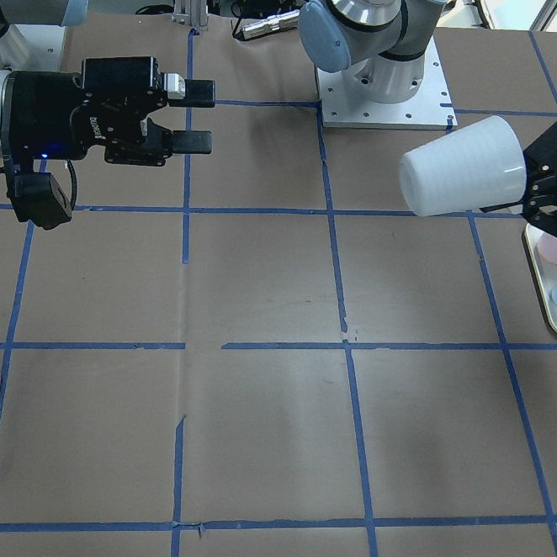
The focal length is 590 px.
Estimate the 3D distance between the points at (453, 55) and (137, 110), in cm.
93.4
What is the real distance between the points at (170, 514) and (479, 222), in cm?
67.0
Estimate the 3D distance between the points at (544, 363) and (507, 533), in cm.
25.2
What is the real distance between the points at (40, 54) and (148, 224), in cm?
43.4
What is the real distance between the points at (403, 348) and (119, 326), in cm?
42.0
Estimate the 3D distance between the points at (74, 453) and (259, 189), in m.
0.507
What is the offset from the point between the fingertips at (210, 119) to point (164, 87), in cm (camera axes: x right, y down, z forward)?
-3.5, -1.1, -6.0
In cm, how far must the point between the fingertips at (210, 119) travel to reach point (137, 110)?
7.6
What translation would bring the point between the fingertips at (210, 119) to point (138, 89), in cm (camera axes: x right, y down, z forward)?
-5.3, -0.5, -7.4
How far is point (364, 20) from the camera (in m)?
0.865
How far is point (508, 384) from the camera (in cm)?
84.2
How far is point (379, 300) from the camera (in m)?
0.902
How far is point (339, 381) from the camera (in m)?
0.831
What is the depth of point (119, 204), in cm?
96.8
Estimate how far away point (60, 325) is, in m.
0.860
